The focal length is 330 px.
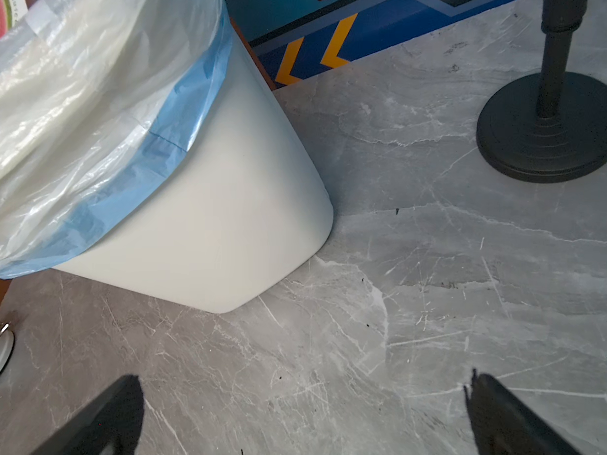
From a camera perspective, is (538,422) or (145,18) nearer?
(538,422)

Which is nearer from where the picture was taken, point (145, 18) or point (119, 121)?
point (145, 18)

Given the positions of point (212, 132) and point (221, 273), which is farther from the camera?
point (221, 273)

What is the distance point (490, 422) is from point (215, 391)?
0.331 metres

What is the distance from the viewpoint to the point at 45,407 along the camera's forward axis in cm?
47.1

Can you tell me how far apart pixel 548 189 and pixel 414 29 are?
11.21 inches

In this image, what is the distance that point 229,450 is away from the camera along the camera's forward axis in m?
0.331

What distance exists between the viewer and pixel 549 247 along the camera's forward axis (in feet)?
0.907

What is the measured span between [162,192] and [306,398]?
22.0 centimetres

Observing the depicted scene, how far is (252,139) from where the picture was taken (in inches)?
9.01

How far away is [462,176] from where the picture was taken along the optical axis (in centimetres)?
33.4

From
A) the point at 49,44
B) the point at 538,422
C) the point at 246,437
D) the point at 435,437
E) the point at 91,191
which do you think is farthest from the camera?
the point at 246,437

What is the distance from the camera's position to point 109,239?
0.224 meters

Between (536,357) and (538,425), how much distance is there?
0.734 feet

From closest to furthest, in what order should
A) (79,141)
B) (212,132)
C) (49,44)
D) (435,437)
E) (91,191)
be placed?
1. (49,44)
2. (79,141)
3. (91,191)
4. (212,132)
5. (435,437)

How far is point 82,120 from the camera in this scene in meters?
0.148

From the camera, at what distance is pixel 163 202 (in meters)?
0.217

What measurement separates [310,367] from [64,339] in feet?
1.346

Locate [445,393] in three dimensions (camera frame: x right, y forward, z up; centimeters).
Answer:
(11.1, 27.1, -12.1)

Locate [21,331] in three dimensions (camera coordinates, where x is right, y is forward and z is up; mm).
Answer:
(-473, 572, -162)

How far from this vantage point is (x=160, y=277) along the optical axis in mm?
282

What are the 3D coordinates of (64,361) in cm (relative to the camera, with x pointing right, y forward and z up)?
(-34.3, 49.1, -17.8)

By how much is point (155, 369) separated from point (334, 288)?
0.786 ft
